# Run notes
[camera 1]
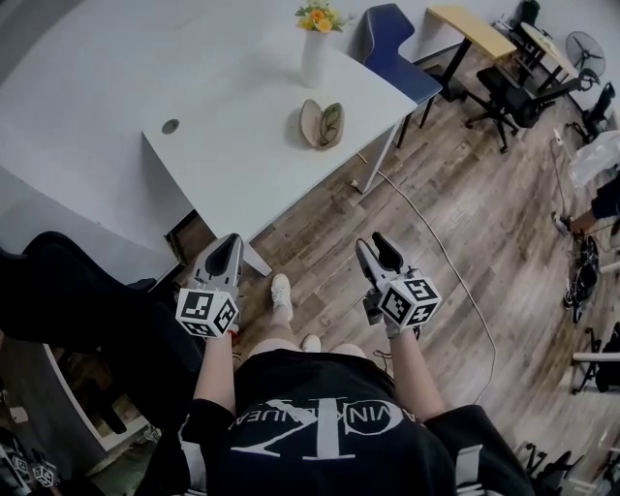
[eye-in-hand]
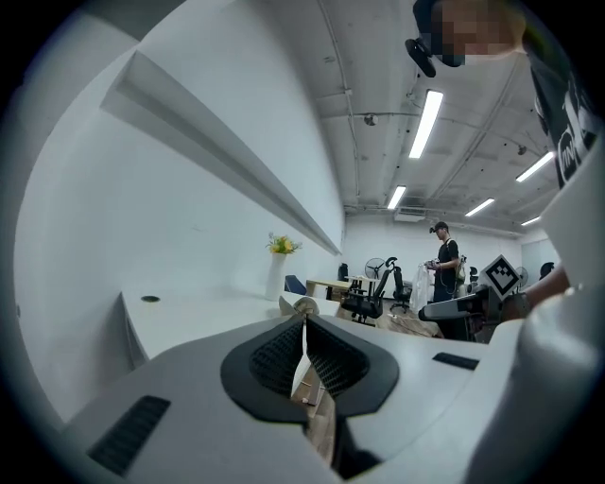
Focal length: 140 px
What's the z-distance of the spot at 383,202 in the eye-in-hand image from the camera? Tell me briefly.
Close to 15.1 ft.

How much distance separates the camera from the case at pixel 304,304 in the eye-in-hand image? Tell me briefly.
1.8 ft from the camera.

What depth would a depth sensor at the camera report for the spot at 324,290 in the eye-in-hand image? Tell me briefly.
Close to 10.9 ft.

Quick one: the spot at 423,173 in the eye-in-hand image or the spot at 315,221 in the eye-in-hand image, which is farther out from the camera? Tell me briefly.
That would be the spot at 423,173 in the eye-in-hand image.

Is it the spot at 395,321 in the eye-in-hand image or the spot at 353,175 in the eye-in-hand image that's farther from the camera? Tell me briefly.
The spot at 353,175 in the eye-in-hand image is deeper.

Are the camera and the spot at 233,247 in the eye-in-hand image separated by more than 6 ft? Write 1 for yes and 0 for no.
0

